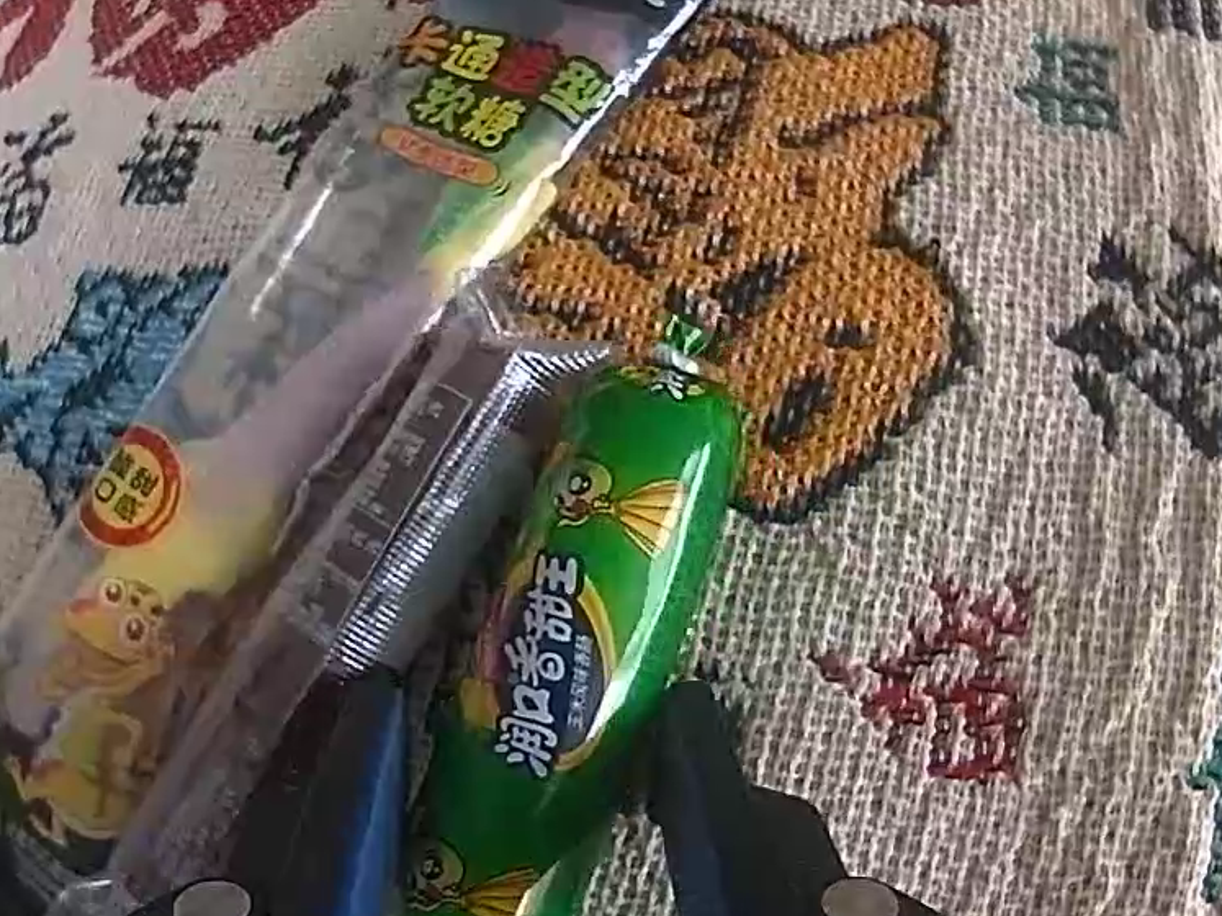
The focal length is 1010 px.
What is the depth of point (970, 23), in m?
0.147
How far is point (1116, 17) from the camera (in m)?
0.141
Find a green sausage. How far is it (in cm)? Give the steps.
Pixel: (611, 556)
Edge pixels: (464, 678), (628, 742)
Size in the image = sqrt((628 - 464)^2 + (742 - 678)^2) = 176 px
Physical size: about 2.0 cm
Distance = focal length * physical size / size in the image = 1010 * 2.0 / 176 = 11.5 cm
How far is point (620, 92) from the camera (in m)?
0.152
